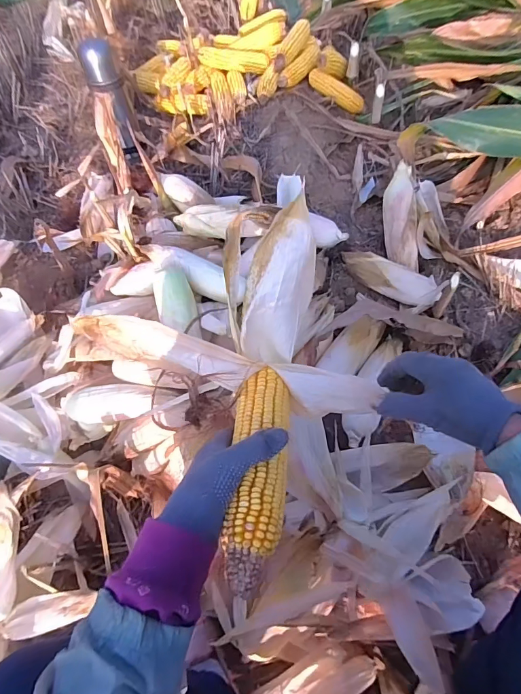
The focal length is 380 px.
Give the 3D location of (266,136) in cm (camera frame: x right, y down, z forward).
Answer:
(2.0, -59.9, 110.1)

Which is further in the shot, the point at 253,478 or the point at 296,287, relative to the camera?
the point at 296,287

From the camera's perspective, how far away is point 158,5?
1487 millimetres

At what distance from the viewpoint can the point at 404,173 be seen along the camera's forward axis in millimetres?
841

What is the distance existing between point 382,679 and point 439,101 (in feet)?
4.48

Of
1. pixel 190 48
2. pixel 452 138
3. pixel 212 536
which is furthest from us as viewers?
pixel 190 48

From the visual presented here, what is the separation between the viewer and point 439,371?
0.36m

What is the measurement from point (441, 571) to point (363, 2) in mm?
1680

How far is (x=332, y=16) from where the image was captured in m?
1.35

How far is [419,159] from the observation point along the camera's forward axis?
105.7 cm

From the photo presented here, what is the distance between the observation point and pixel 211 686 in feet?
1.53

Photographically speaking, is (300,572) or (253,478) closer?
(253,478)

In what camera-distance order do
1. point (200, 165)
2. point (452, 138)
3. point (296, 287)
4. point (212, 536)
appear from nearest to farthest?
point (212, 536) < point (296, 287) < point (452, 138) < point (200, 165)

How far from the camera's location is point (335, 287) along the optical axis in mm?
868

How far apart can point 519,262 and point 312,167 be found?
0.56m

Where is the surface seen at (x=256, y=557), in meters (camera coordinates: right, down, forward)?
(-0.002, 0.163, 0.293)

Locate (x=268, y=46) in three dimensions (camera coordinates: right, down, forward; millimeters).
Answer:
(31, -998, 1295)

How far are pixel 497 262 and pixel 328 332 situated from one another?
1.520ft

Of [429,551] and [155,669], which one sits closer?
[155,669]

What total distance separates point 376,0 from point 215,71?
0.62m

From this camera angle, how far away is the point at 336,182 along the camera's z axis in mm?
1040

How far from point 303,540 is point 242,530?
0.896 ft

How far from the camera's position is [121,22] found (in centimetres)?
160.3
